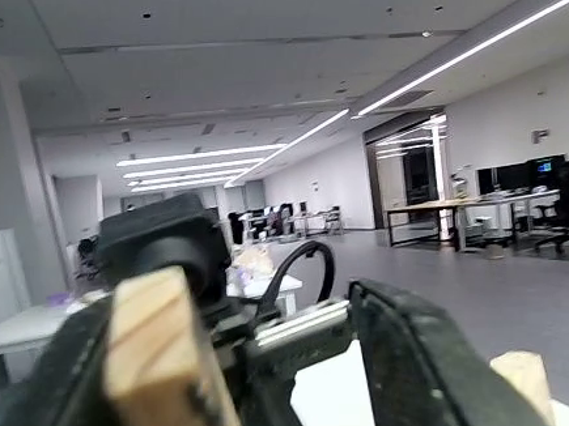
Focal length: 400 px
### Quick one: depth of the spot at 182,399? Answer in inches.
~2.3 inches.

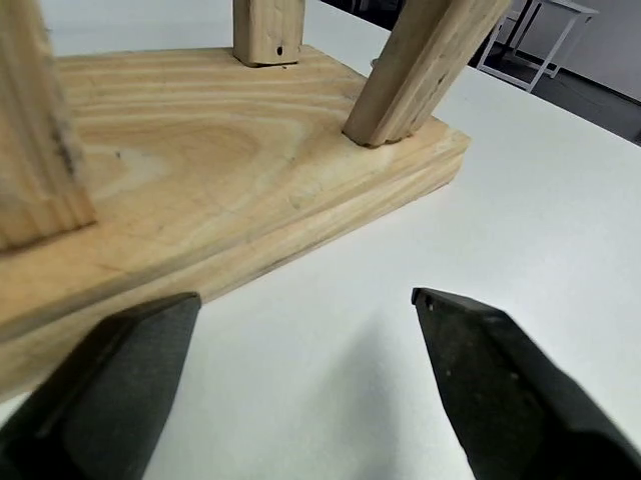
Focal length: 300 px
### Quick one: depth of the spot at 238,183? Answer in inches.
~4.5 inches.

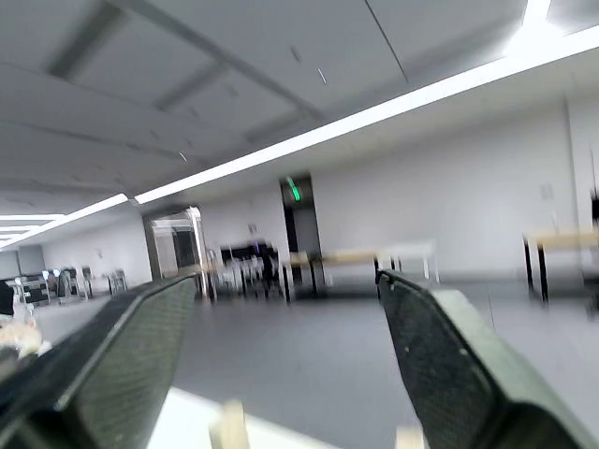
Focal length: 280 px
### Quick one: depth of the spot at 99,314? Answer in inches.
~2.6 inches.

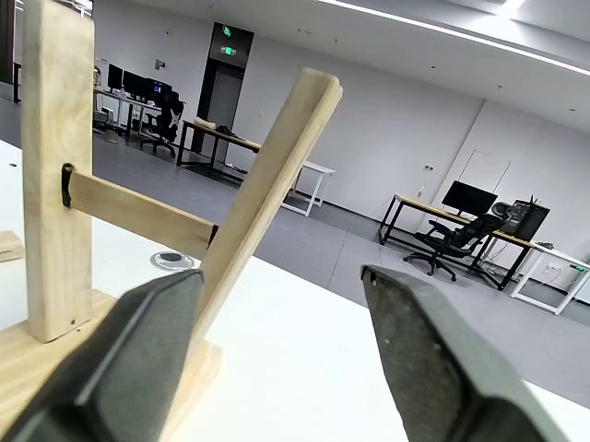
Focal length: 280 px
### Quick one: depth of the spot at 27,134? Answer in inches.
~6.2 inches.

